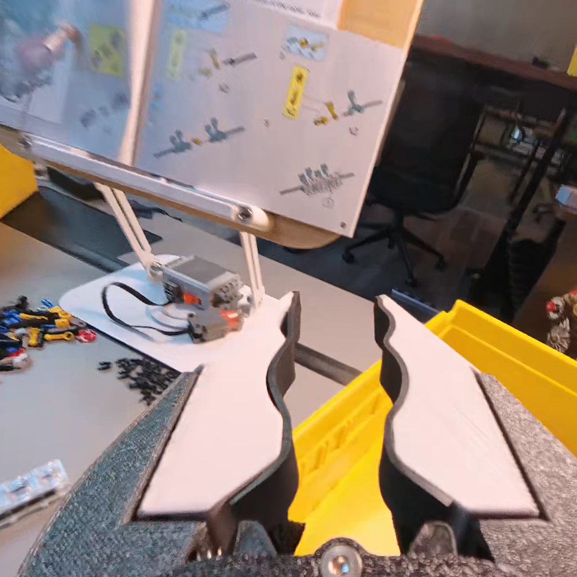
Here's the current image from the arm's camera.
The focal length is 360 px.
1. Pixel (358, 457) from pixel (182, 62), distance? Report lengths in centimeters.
about 33.0 cm
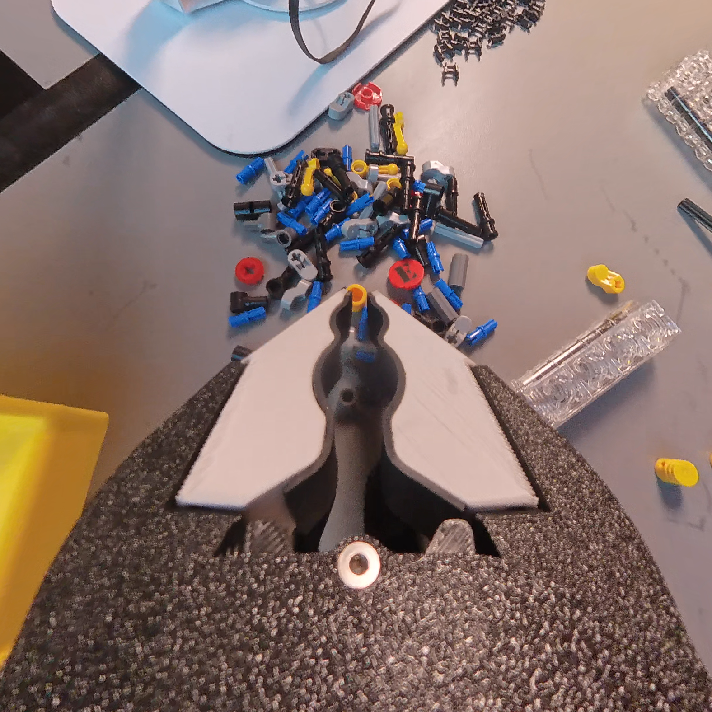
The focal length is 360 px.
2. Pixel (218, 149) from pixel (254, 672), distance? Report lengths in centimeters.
about 20.0 cm
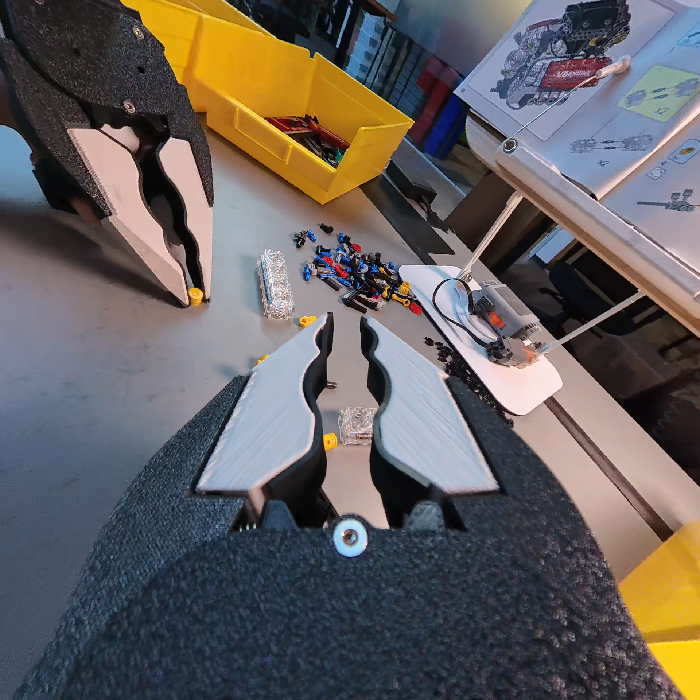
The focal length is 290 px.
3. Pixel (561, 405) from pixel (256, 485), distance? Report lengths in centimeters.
about 40.0 cm
